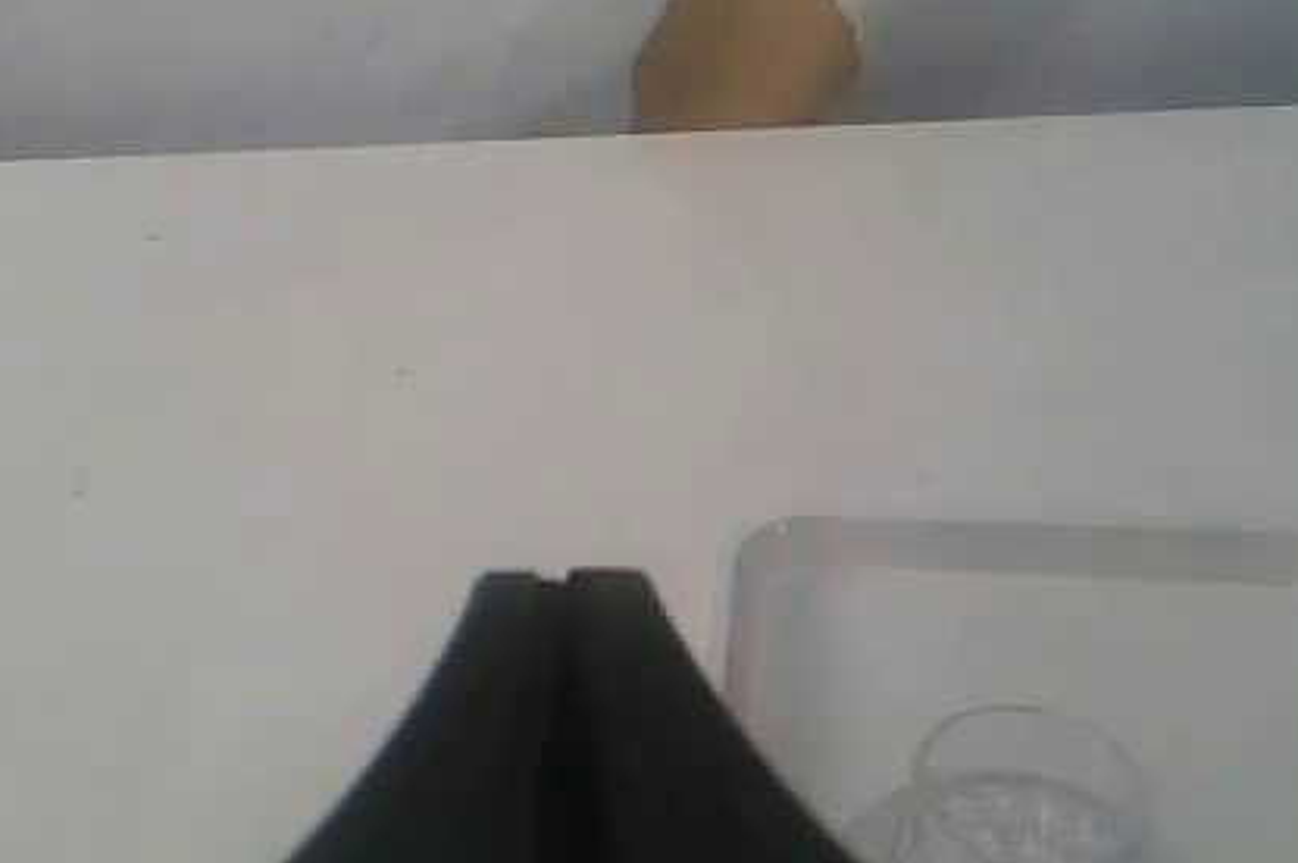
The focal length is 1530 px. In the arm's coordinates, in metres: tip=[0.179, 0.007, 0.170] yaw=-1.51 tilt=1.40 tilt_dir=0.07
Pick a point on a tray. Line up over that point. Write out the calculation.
Tray: pixel (1293, 645)
Spot straight below the gripper: below the image
Gap right in the image ≈ 0.175 m
Gap up in the image ≈ 0.199 m
Image right, in the arm's axes = (cos(yaw), sin(yaw)) = (cos(-1.51), sin(-1.51)) = (0.061, -0.998)
Image up, in the arm's axes = (-sin(yaw), cos(yaw)) = (0.998, 0.061)
Move = gap right × image right + gap up × image up = 0.175 × (0.061, -0.998) + 0.199 × (0.998, 0.061) = (0.209, -0.163) m
New position = tip + move = (0.179, 0.007) + (0.209, -0.163) = (0.388, -0.156) m
Distance to move = √(0.209² + (-0.163)²) = 0.265 m
Lined up already (within 0.02 m)? 0.265 ≥ 0.02, so no
